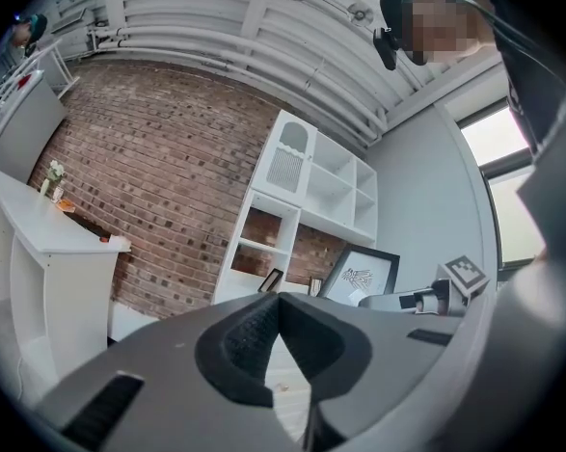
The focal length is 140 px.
How far off is the spot at (211, 214) from whoever took this picture, in centimeters?
=> 85.8 cm
How far off is the spot at (226, 222) from whoever took this picture, in centimeters?
=> 89.1 cm
How far off is the spot at (156, 154) from whoever took this picture, in centimeters?
=> 72.6 cm
